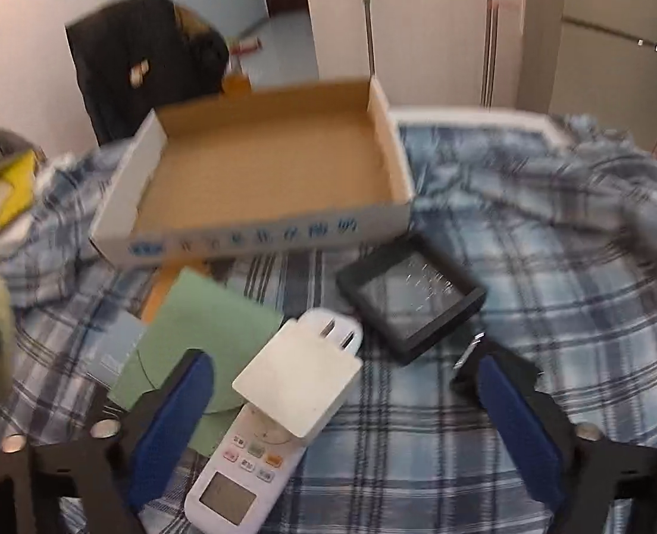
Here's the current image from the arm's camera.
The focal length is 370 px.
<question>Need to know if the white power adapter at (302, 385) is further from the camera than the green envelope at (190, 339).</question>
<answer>No.</answer>
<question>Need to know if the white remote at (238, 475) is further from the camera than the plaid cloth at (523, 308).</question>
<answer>No.</answer>
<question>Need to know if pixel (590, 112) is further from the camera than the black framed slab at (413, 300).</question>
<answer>Yes.</answer>
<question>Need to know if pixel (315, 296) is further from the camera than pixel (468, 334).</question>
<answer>Yes.</answer>
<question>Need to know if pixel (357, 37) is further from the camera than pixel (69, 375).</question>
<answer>Yes.</answer>
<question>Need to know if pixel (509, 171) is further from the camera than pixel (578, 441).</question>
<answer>Yes.</answer>
